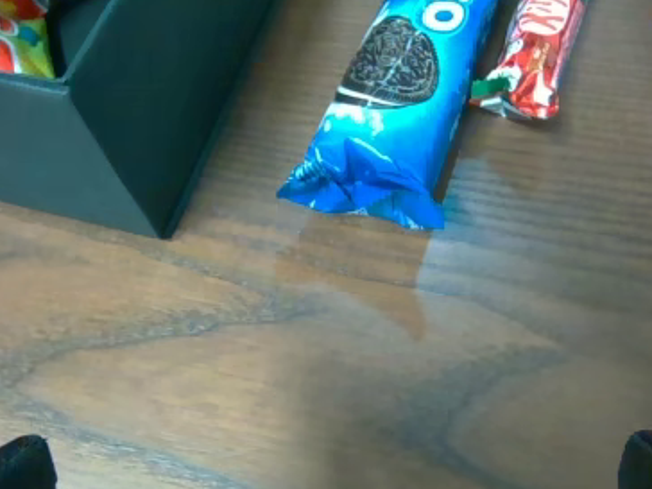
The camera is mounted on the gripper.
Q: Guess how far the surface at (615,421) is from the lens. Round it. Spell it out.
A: Seventeen centimetres.
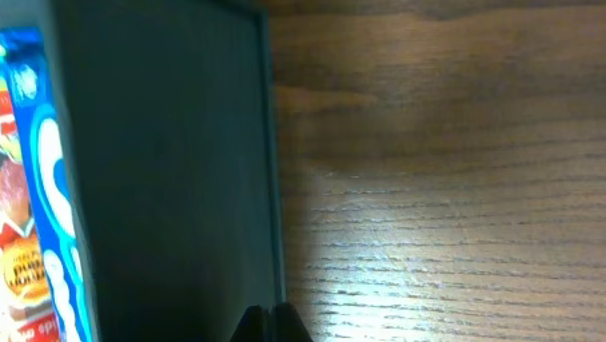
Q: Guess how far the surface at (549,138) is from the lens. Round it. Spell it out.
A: Eleven centimetres.
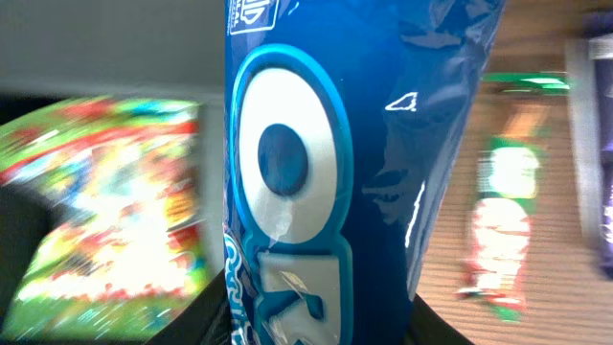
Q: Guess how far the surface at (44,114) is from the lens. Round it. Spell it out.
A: Twenty-one centimetres.
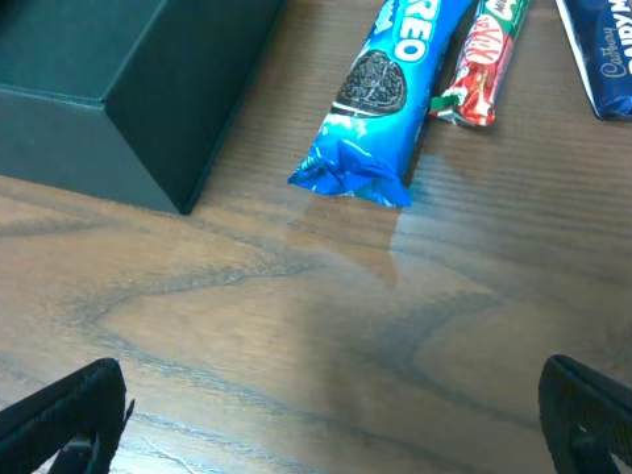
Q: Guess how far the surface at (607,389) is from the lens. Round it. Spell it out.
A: Seven centimetres.
